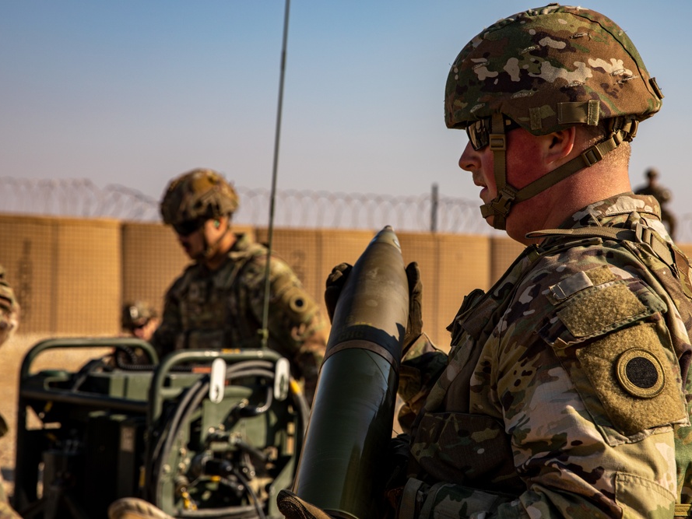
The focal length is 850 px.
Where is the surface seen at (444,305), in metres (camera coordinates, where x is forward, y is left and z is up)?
(14.60, -1.71, -0.79)

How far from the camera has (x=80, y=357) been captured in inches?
510

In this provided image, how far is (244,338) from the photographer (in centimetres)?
522

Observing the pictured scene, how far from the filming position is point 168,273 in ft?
43.2

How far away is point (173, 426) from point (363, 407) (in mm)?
1948

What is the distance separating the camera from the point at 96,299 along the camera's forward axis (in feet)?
42.3

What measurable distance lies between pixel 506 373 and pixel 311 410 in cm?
71

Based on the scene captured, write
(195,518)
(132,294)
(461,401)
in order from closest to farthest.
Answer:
(461,401) < (195,518) < (132,294)

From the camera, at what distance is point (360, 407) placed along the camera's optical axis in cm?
200

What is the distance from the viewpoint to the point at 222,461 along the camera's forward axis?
13.0 ft

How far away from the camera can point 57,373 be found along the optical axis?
185 inches

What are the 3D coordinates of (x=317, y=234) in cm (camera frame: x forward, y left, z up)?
(1406, 47, 41)

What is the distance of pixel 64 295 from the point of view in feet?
41.7

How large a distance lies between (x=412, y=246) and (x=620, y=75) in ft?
41.9

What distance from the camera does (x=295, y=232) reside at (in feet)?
45.9

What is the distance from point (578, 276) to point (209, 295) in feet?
13.4

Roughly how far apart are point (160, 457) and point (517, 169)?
8.06 feet

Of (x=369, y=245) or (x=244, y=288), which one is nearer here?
(x=369, y=245)

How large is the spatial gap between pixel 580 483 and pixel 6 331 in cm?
366

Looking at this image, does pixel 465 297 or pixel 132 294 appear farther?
pixel 132 294

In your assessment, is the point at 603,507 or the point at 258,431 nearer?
the point at 603,507

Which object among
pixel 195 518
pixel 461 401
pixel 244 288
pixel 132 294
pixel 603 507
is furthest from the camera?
pixel 132 294

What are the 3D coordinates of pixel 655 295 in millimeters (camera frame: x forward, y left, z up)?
(1535, -565, -65)
